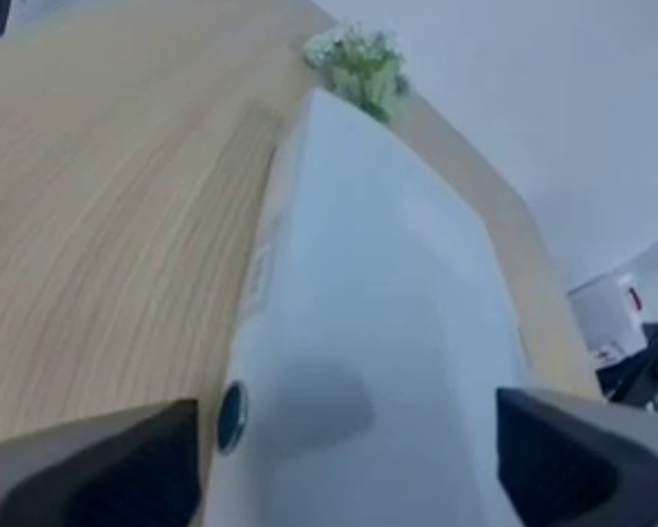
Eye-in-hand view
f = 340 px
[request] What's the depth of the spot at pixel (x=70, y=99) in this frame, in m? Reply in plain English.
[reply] Relative to the camera, the spot at pixel (x=70, y=99) sits at a depth of 0.177 metres.
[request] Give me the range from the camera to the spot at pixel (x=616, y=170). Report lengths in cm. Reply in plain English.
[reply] Relative to the camera, the spot at pixel (x=616, y=170) sits at a depth of 82.3 centimetres.
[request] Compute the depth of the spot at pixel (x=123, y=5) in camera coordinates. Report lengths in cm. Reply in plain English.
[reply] From where the picture was taken, the spot at pixel (x=123, y=5) is about 24.5 centimetres away.
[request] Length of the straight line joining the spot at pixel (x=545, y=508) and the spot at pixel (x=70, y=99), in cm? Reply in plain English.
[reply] The straight-line distance between the spot at pixel (x=545, y=508) and the spot at pixel (x=70, y=99) is 29.7 centimetres.
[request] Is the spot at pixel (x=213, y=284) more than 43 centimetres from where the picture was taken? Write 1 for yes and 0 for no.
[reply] 0
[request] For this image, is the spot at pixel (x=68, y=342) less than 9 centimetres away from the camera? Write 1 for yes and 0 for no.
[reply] 0
